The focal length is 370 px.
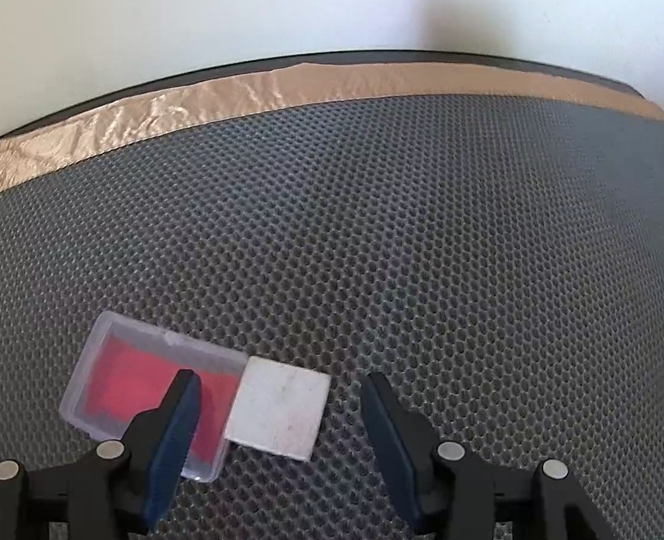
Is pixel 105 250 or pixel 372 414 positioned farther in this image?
pixel 105 250

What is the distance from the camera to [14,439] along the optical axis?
0.12 m

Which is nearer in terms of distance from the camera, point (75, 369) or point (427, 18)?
point (75, 369)

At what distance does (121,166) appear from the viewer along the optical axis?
200 millimetres

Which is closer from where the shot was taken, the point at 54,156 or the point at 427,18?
the point at 54,156

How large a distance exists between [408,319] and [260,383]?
7.0 centimetres

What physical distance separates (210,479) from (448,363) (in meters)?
0.11

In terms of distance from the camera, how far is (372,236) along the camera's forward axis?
0.18m

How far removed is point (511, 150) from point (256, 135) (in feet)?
0.56

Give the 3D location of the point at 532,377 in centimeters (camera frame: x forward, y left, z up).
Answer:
(15.1, -9.6, -4.9)

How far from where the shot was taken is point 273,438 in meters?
0.12

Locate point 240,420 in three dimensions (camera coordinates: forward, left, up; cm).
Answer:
(12.4, 3.2, -5.5)

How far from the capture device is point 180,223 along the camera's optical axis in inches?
7.07

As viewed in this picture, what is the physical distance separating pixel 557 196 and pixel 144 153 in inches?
10.58

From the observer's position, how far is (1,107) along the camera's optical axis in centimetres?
21.0

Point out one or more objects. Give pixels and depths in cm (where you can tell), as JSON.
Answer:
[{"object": "desk", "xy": [408, 237], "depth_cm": 18.2}, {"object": "small white tile", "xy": [278, 415], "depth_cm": 12.7}, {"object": "clear plastic case", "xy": [151, 394]}]

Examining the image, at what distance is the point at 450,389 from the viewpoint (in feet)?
0.48

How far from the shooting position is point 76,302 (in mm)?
154
